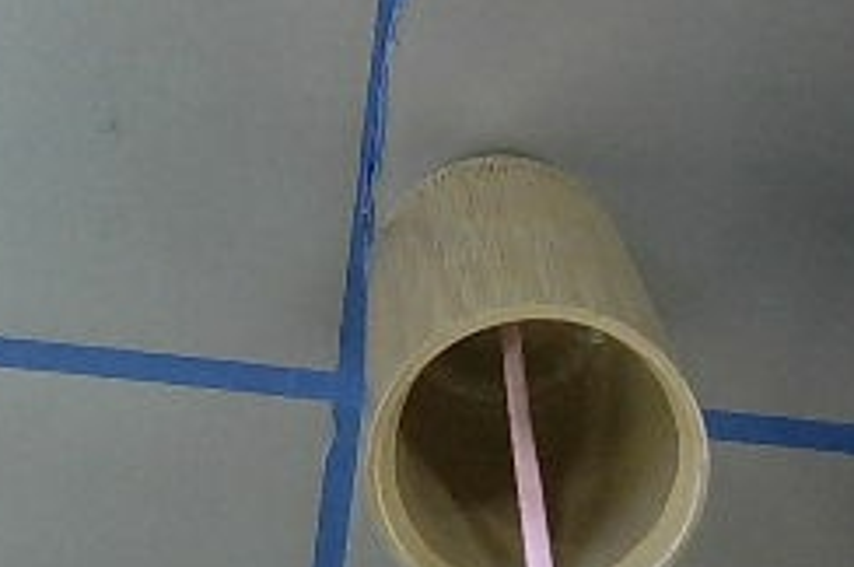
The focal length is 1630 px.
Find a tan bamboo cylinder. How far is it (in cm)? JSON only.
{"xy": [498, 246], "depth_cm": 41.6}
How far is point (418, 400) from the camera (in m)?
0.48
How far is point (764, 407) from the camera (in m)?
0.51
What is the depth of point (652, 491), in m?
0.40
